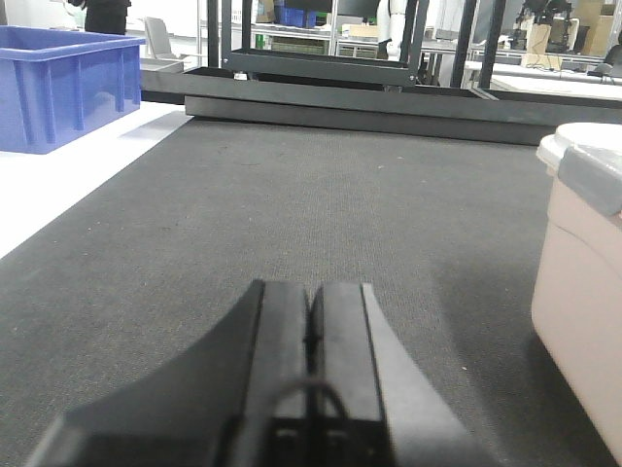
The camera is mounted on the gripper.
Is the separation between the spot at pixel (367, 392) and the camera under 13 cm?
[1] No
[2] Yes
2
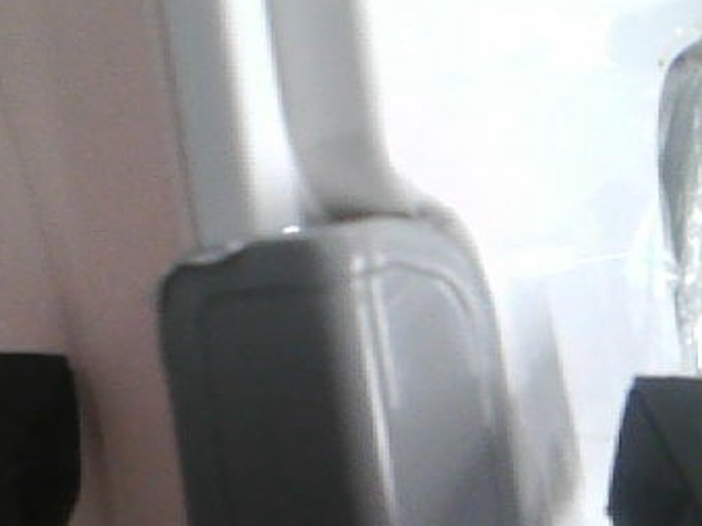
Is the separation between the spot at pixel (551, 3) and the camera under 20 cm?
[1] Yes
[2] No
1
